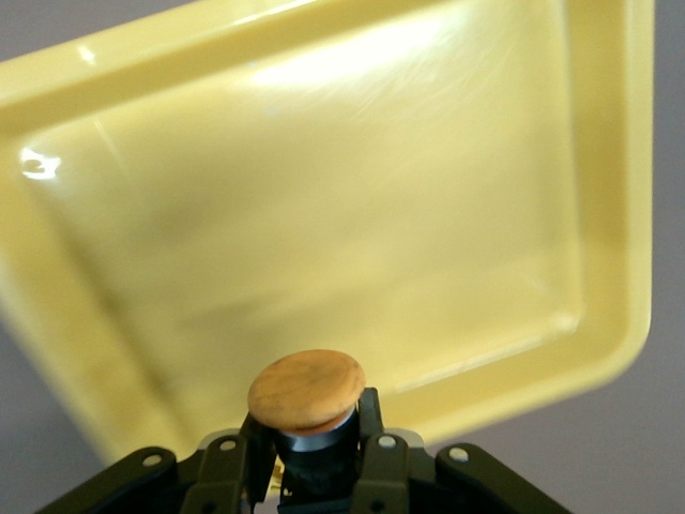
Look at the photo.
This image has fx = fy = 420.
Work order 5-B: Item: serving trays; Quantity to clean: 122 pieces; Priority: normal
Query: the surface at x=447, y=192 vs the spot at x=307, y=394, which is further away
Result: The surface at x=447, y=192
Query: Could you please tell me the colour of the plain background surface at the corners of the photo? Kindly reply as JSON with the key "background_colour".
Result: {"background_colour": "grey"}
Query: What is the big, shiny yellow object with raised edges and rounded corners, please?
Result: A yellow tray
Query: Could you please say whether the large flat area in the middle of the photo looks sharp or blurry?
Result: Rather blurry
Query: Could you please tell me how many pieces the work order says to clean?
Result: 122 pieces
Query: Where along the depth axis is the surface at x=573, y=462, counting from the camera?
Result: Approx. 32.2 centimeters
Query: Tell me how far into the scene the surface at x=79, y=422 sits, measured from the camera.
Result: Approx. 25.4 centimeters
